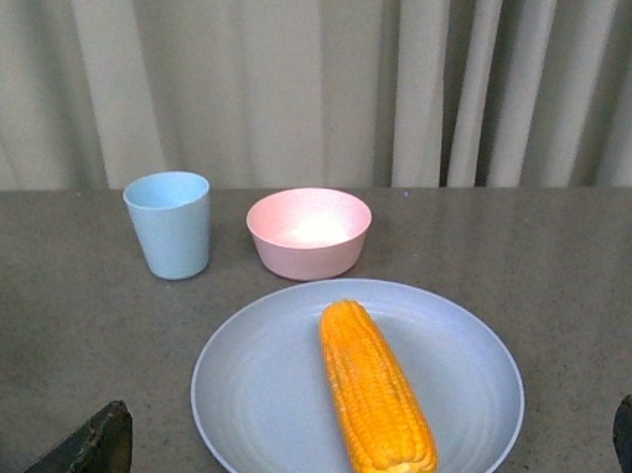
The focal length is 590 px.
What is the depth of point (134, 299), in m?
0.517
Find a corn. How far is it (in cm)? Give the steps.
Location: (386, 431)
Edges: (336, 409), (409, 385)
Size in pixels = sqrt((409 - 336)**2 + (409 - 385)**2) = 77 px
Real size ~ 4.7 cm
Depth = focal length * real size / size in pixels = 590 * 4.7 / 77 = 36.0 cm
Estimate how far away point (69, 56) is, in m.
0.640
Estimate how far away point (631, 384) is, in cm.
42.7
